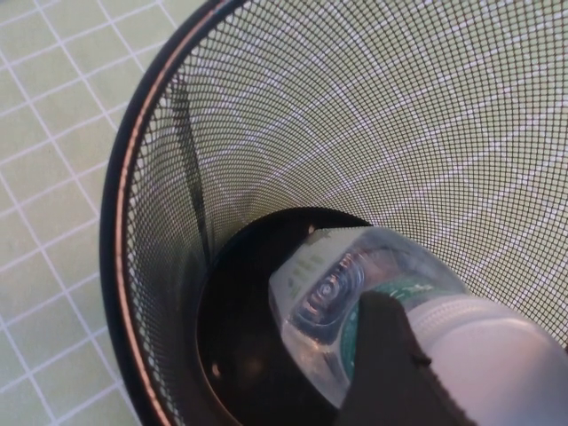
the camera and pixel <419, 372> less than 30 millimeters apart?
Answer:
No.
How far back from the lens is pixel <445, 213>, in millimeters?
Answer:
468 millimeters.
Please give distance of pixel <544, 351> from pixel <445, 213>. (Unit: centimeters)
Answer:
36.9 centimeters.
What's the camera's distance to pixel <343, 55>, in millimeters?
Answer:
511 millimeters.
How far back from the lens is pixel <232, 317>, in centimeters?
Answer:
40.8 centimeters.
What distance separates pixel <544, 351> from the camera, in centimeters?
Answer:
11.1 centimeters.
